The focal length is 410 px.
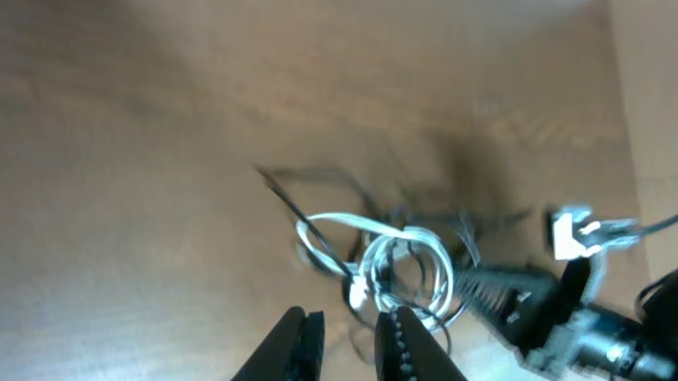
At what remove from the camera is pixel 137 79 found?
0.286m

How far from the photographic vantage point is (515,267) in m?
0.360

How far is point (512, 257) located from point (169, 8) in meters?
0.480

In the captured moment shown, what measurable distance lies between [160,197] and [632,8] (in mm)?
987

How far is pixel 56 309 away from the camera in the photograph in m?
0.246

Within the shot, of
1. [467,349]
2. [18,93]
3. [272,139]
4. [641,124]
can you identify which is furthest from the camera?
[641,124]

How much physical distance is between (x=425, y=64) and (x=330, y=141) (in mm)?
175

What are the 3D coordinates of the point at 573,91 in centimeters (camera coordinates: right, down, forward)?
(41.6, -17.5, 70.2)

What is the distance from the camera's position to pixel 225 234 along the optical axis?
31.1cm

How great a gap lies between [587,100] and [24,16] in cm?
81.1

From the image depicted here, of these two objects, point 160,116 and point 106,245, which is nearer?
point 106,245

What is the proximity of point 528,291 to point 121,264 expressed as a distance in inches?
11.96

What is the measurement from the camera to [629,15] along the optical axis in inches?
32.27

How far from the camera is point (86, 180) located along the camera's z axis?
0.861 feet

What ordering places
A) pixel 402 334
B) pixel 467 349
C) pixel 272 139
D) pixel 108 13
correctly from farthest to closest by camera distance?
pixel 467 349
pixel 272 139
pixel 108 13
pixel 402 334

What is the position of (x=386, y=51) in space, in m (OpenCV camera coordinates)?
(0.051, -0.149, 0.434)

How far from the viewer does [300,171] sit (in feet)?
1.168

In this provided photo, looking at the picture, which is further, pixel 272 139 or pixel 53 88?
pixel 272 139

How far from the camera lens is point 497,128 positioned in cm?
54.4

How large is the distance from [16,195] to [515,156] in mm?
543

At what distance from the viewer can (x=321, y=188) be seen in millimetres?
368

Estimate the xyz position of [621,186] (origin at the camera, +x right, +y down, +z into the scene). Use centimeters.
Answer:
(55.7, -0.7, 77.9)

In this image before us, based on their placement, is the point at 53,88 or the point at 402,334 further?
the point at 53,88
